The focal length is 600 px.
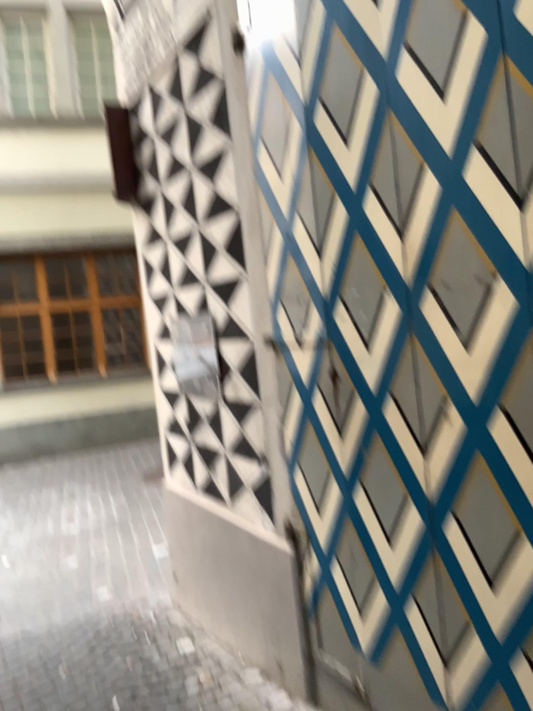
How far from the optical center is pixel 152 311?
335 cm

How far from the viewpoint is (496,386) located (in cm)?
141

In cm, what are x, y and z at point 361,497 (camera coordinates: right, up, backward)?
(30, -46, -191)

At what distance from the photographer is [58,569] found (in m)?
4.33

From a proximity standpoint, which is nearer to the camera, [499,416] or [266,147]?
[499,416]

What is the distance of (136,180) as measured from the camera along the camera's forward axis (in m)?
3.43

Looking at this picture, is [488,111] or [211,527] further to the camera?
[211,527]

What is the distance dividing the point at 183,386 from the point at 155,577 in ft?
5.32

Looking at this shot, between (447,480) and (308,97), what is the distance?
1241mm

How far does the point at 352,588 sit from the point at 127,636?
5.86 feet

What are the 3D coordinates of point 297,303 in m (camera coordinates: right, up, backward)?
(0.10, 0.18, -2.11)

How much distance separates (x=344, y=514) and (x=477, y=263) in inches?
39.0

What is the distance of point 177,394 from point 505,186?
2.16m

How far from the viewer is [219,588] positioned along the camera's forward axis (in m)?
3.00

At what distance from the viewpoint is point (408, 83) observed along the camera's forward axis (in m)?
1.53

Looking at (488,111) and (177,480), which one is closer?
(488,111)

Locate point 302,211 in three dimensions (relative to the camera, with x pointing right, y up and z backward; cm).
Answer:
(12, 48, -201)

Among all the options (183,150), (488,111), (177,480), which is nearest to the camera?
(488,111)

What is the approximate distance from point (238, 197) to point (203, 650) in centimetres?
222

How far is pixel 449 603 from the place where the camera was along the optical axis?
163 centimetres

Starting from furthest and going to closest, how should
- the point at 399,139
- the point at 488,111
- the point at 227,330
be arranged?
the point at 227,330
the point at 399,139
the point at 488,111

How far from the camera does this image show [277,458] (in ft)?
7.79

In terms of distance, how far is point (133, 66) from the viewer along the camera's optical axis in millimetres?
3283
